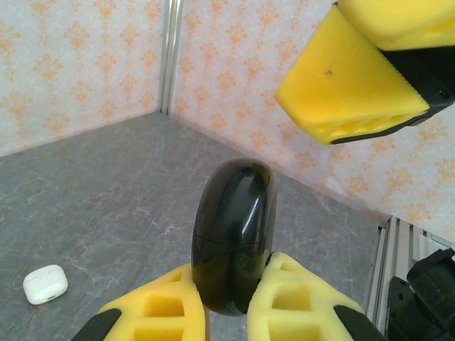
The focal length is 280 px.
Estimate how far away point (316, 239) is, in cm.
55.2
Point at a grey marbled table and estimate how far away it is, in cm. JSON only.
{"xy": [107, 185], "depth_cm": 55.5}
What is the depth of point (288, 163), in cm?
77.6
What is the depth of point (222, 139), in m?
0.866
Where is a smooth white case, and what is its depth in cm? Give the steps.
Location: (46, 283)
Edge pixels: (38, 268), (51, 299)
Apparent size = sqrt((51 - 38)^2 + (299 - 268)^2) = 34 px
Actual size ≈ 4.4 cm
Distance = focal length * actual size / apparent size = 280 * 4.4 / 34 = 36.2 cm
